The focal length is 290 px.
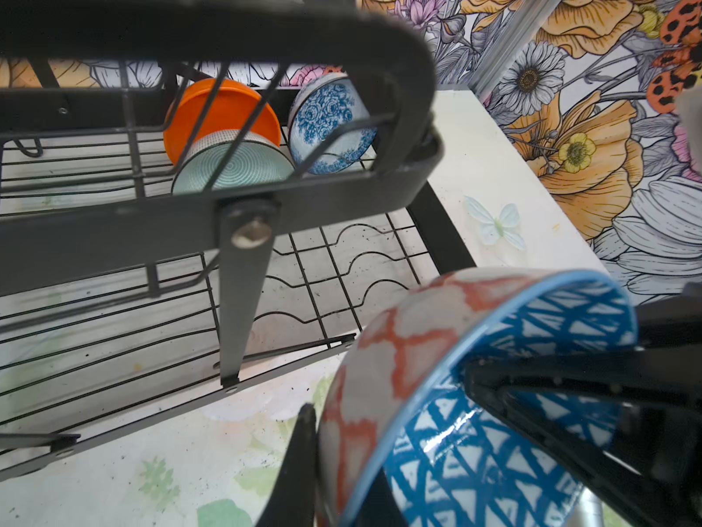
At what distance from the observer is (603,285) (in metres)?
0.081

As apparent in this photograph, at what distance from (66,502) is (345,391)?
0.862ft

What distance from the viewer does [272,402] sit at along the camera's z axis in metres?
0.265

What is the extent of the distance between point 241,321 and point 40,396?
0.761ft

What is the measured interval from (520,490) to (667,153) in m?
0.590

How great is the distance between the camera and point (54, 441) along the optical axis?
0.508ft

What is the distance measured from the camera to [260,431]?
0.827ft

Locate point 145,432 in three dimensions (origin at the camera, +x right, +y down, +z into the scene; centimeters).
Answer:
(-16.2, 12.4, 22.5)

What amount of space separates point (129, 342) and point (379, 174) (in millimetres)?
276

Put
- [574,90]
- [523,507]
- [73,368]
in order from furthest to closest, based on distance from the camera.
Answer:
[574,90] → [73,368] → [523,507]

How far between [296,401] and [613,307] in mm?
245

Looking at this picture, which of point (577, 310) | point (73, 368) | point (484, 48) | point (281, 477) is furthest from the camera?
point (484, 48)

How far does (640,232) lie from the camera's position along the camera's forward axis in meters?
0.524

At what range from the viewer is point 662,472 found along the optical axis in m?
0.106

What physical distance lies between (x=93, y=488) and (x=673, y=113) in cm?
78.6

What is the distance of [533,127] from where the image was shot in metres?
0.620

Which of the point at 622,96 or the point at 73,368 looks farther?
the point at 622,96

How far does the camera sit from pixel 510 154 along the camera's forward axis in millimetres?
570

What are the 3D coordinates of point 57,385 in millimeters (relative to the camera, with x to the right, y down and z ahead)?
(-227, 88, 215)

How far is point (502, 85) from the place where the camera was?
650 millimetres

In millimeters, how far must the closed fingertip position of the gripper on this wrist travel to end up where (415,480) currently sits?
51

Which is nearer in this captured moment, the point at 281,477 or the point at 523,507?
the point at 281,477

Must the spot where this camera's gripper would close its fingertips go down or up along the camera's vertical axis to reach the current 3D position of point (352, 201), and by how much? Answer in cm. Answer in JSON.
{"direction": "up", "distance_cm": 6.2}

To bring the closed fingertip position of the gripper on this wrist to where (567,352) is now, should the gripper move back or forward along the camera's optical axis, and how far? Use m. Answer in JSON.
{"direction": "forward", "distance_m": 0.018}

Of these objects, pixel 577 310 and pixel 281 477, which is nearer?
pixel 281 477

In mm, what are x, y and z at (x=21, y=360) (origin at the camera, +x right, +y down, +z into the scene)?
(-254, 70, 213)

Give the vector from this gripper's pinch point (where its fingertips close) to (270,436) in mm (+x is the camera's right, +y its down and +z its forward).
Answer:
(-63, 90, 159)
